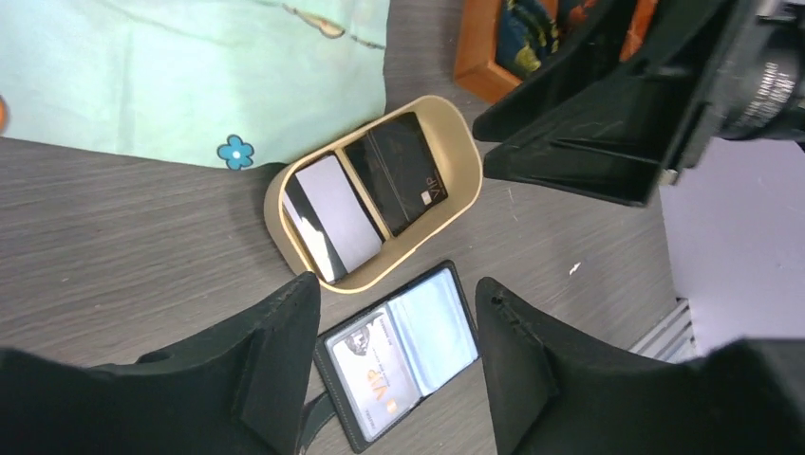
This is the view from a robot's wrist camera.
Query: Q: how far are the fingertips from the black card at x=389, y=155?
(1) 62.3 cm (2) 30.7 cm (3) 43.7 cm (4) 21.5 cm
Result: (4)
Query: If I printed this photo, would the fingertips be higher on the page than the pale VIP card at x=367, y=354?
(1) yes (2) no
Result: (1)
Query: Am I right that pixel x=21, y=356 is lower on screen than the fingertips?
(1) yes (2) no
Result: (1)
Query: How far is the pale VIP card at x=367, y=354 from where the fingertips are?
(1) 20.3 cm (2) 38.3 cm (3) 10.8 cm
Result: (1)
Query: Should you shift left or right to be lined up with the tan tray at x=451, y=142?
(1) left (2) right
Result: (2)
